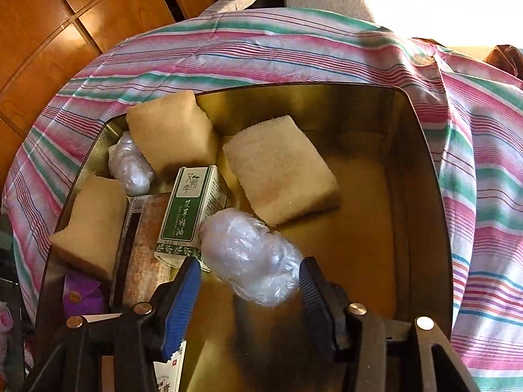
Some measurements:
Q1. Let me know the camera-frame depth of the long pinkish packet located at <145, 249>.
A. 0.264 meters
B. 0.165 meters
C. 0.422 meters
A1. B. 0.165 meters

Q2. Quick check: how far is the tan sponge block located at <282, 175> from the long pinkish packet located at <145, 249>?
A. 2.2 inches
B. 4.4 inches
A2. B. 4.4 inches

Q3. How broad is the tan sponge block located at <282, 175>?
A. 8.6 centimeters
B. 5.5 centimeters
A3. B. 5.5 centimeters

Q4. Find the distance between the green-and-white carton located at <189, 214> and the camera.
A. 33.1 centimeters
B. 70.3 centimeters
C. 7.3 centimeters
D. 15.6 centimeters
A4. D. 15.6 centimeters

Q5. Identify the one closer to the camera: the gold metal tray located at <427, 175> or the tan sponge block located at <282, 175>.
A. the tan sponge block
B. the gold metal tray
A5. B. the gold metal tray

